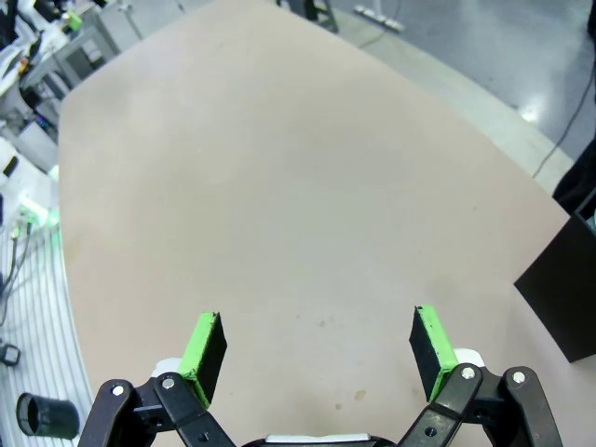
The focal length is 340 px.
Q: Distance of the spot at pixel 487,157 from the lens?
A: 0.375 meters from the camera.
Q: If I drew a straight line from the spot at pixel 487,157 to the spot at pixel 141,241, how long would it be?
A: Roughly 0.466 meters in a straight line.
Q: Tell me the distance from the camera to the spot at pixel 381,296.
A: Depth: 0.327 meters.
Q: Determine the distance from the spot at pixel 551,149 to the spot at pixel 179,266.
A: Estimated: 1.781 meters.
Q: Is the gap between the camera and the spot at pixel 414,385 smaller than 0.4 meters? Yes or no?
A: Yes.
